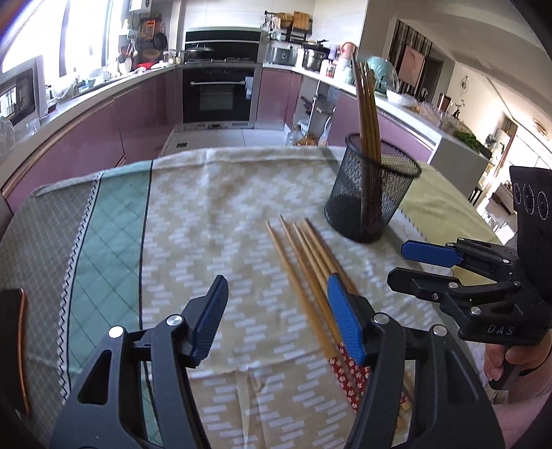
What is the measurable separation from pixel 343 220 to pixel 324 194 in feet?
0.215

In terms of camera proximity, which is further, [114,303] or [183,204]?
[183,204]

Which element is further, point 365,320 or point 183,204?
point 183,204

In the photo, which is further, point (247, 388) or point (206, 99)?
point (206, 99)

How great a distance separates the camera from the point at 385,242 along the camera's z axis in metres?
0.232

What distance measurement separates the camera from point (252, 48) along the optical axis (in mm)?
1828

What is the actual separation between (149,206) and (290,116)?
87.79 inches

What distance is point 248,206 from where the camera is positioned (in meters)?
0.240

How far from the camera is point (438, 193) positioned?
1.163ft

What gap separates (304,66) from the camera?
1.647m

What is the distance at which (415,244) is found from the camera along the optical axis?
158 millimetres

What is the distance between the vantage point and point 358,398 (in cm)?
10.9

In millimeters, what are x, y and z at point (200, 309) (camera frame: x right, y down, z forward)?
(-34, 38, 83)

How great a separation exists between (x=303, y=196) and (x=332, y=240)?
0.245 feet

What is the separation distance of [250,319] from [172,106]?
227.7cm

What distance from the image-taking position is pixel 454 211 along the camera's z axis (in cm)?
31.8

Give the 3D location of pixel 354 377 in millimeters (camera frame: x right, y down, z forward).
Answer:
(58, 116, 121)
